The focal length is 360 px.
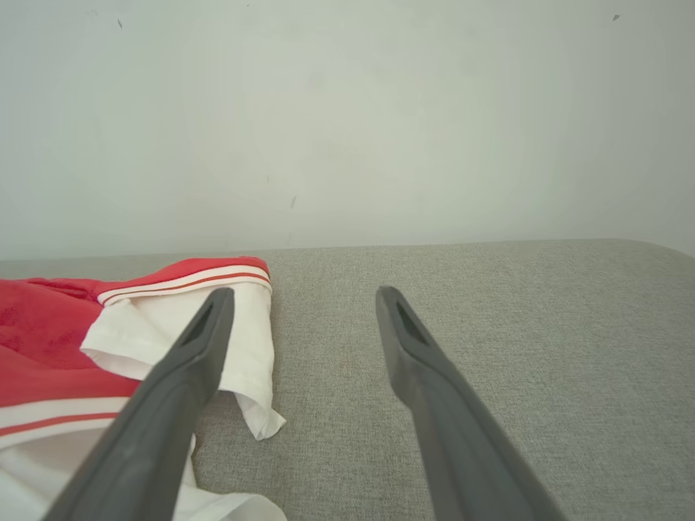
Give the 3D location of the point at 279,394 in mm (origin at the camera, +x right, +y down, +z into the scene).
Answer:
(-41, 80, 209)

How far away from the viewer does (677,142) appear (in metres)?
0.45

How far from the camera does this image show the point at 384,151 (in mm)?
461

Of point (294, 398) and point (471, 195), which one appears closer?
point (294, 398)

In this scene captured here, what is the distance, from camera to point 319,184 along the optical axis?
1.591ft

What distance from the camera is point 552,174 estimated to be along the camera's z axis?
47.4 centimetres

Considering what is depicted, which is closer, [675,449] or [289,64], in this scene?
[675,449]

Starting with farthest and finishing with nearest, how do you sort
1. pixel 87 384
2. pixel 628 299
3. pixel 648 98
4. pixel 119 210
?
pixel 119 210 → pixel 648 98 → pixel 628 299 → pixel 87 384

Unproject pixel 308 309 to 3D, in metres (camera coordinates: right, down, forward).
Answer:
(-0.031, 0.039, 0.278)

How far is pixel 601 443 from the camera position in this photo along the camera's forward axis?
184 mm

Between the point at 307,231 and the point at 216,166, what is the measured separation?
158 mm

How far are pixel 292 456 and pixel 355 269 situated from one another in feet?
0.60

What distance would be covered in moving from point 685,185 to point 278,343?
0.56 metres

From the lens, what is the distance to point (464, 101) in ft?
1.41

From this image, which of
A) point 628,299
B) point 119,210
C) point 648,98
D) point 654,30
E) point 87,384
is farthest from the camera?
point 119,210

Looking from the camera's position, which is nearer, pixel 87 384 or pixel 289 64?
pixel 87 384

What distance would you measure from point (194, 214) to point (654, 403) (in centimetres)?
52.4

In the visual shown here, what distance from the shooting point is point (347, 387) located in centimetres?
21.3

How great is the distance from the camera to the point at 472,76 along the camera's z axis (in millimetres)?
414

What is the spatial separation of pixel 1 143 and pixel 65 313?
19.32 inches

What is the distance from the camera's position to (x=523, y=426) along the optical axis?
0.19 metres

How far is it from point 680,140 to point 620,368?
389 mm

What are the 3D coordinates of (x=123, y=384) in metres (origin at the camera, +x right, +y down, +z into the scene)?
(-0.105, 0.059, 0.157)
